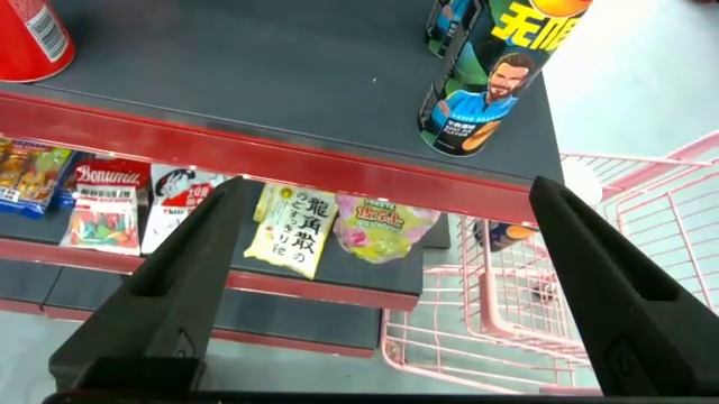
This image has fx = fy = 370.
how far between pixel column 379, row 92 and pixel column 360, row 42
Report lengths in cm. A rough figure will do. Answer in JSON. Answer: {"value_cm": 7}
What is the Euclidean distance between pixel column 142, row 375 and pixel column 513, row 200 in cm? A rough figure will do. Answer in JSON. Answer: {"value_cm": 33}
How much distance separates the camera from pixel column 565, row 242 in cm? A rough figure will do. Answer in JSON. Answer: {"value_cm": 11}
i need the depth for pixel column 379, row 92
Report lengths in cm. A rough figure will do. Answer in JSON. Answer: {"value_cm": 35}
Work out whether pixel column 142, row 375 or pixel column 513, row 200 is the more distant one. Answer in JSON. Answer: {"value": "pixel column 513, row 200"}
